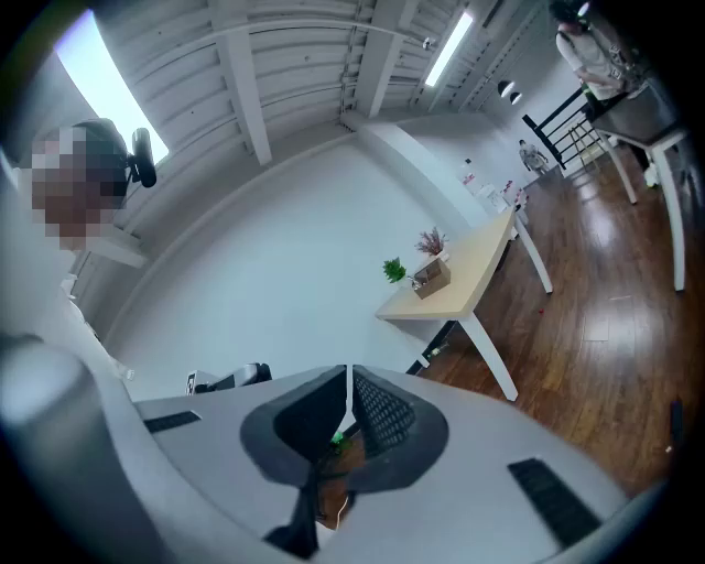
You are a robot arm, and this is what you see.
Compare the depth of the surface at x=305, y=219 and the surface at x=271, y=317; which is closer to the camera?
surface at x=271, y=317
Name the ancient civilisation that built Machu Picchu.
The Inca civilisation built Machu Picchu.
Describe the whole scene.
A wide, tilted view shows a bright room with white walls, a beamed white ceiling and a shiny wooden floor. A table with plants and a small box stands near the wall, while a person with a blurred face is at the left and others are at the far right. Grey and black gripper parts fill the bottom of the view.
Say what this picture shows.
A tilted fisheye view from a gripper shows a white-walled room with a light wooden-topped table holding plants and a box, and people nearby.
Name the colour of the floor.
Reddish brown
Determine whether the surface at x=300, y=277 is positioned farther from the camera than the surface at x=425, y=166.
nope
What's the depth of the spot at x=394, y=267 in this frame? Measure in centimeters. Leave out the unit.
135
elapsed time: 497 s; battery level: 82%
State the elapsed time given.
497 s
